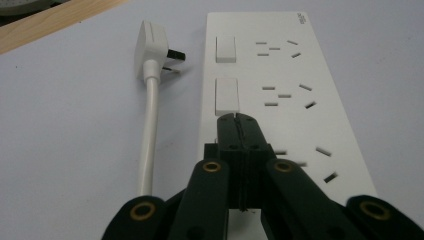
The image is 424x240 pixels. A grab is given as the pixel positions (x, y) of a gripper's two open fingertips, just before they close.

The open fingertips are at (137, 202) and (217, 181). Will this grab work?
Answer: No

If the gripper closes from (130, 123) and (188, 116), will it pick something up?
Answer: Yes

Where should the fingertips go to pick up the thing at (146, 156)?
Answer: [[133, 109], [181, 108]]

